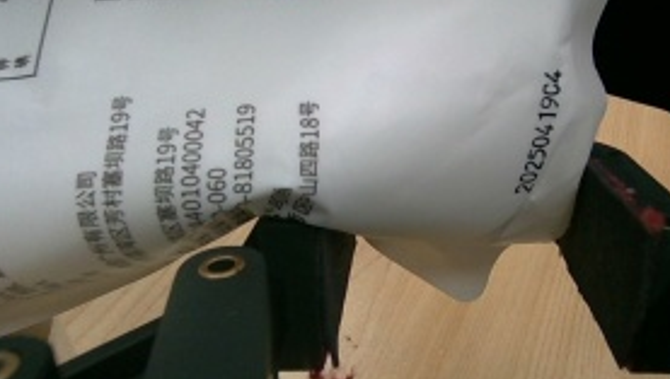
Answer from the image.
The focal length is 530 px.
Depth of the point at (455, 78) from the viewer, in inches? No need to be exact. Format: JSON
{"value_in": 3}
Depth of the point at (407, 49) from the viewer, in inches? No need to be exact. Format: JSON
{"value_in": 3}
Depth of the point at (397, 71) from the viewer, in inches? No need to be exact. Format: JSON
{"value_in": 3}
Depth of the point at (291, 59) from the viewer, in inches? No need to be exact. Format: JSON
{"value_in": 3}
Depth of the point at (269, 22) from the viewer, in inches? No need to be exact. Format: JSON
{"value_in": 3}
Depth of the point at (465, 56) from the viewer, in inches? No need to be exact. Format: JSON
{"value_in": 3}
